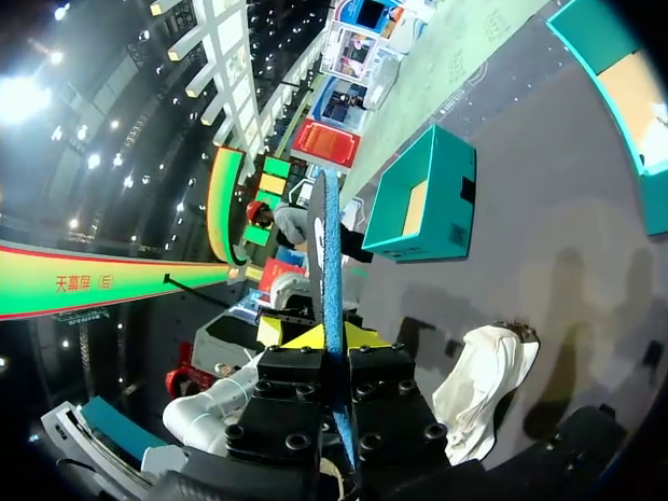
Tell me by how much the surface at (377, 83) is farther from the camera than the shoe near (482, 383). Give it in meters. Answer: 4.89 metres.
Tell me by how much the surface at (344, 159) is farther from the camera than the surface at (185, 119). Give it in meters. Answer: 2.57 metres.
Tell me by how much the surface at (255, 262) is farther from the camera than the surface at (406, 316). Give it in meters. Answer: 7.24 metres.
Tell me by how much the surface at (322, 98) is farther from the camera than the surface at (422, 96). Give it in meters. Answer: 4.12 metres.
From the camera's point of view, is the insole near (329, 264) more than 0.06 metres away? Answer: Yes.
Now find how far the surface at (185, 119) is from the shoe near (482, 383). Give it in meters. Answer: 7.28 metres.
